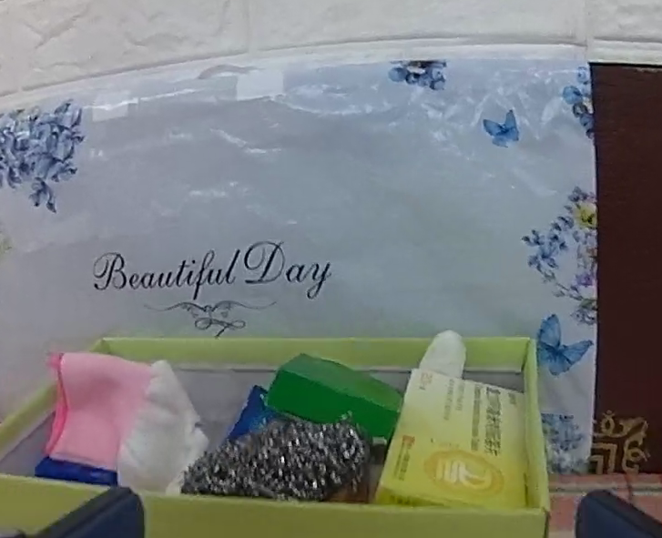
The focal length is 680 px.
[request] Answer this for the image: the surface at (281, 487) closer to the camera than the surface at (418, 132)?
[reply] Yes
[request] Answer this for the image: the surface at (57, 207) closer to the camera than the surface at (437, 157)?
[reply] No
[request] Camera-to-surface at (455, 214) range?
[reply] 37.0cm
[request] How far is the surface at (281, 487) located from the surface at (455, 214)?
[reply] 18.6cm
[request] From the surface at (418, 132), how far is the surface at (364, 113)?
[reply] 3.2cm
[request] What distance separates the surface at (364, 113) from the camera?
[reply] 37.1cm
